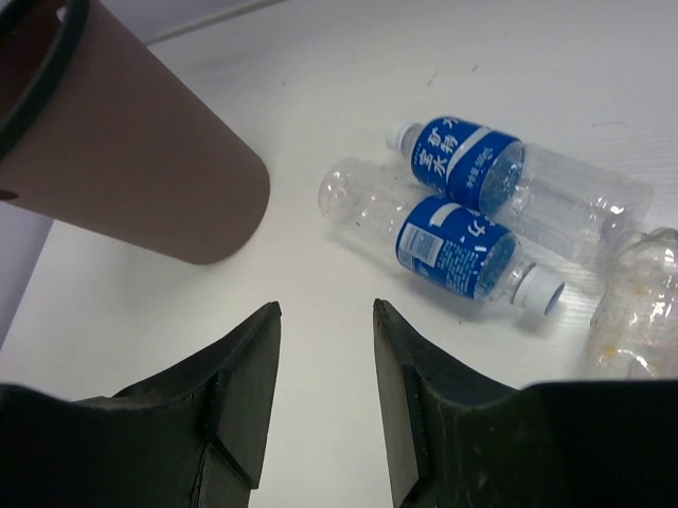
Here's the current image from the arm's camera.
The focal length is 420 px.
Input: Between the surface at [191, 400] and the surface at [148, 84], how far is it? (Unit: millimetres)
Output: 337 millimetres
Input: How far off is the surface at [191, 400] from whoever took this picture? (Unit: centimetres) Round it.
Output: 7 centimetres
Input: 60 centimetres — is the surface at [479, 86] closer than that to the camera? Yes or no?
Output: yes
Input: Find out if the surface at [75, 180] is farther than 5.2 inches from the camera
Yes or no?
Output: yes
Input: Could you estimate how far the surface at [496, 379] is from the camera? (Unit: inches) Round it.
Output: 12 inches
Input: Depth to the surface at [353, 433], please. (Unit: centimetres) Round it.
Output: 34 centimetres
